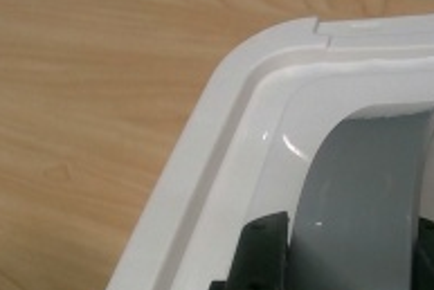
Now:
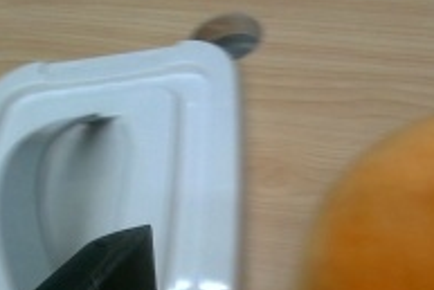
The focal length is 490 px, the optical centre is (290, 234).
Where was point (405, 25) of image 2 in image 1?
out of view
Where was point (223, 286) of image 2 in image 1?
out of view
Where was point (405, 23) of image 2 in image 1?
out of view
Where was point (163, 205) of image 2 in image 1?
out of view
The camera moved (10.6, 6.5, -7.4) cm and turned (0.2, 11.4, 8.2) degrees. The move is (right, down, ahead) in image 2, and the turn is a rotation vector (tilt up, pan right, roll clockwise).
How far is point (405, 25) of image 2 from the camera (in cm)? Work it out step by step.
In image 1: out of view, so can't triangulate
Estimated depth ~ 31.1 cm
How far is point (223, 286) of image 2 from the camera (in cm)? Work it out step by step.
In image 1: out of view, so can't triangulate
Estimated depth ~ 23.0 cm
